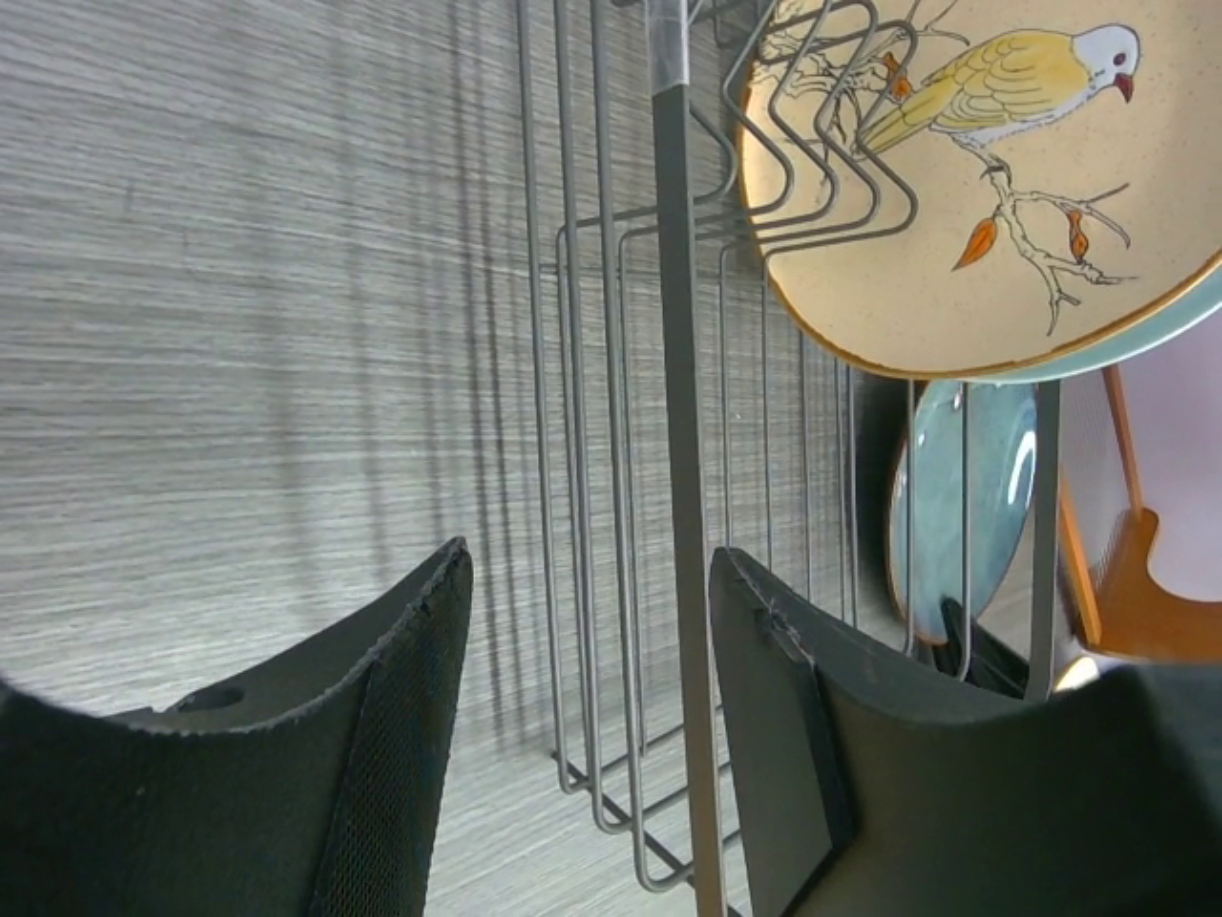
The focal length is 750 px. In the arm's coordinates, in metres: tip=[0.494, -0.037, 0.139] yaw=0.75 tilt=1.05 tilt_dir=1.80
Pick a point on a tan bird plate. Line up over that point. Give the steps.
Tan bird plate: at (1051, 128)
Where the gripper would land: (349, 513)
Gap right in the picture ≈ 0.198 m
Gap up in the picture ≈ 0.134 m
Picture right, in the arm's axes = (cos(yaw), sin(yaw)) = (cos(0.75), sin(0.75)) = (0.732, 0.682)
Picture up, in the arm's axes = (-sin(yaw), cos(yaw)) = (-0.682, 0.732)
Move = gap right × picture right + gap up × picture up = 0.198 × (0.732, 0.682) + 0.134 × (-0.682, 0.732) = (0.054, 0.233) m
New position = tip + move = (0.494, -0.037) + (0.054, 0.233) = (0.548, 0.196) m
Distance to move = √(0.054² + 0.233²) = 0.239 m
Lined up already (within 0.02 m)? 0.239 ≥ 0.02, so no
